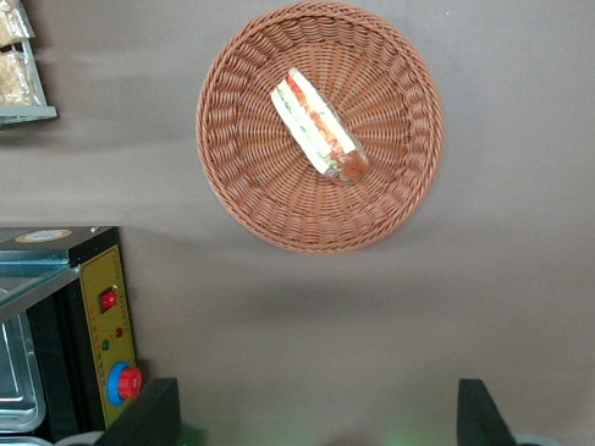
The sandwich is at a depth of 20.2 inches.
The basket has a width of 11.4 inches.
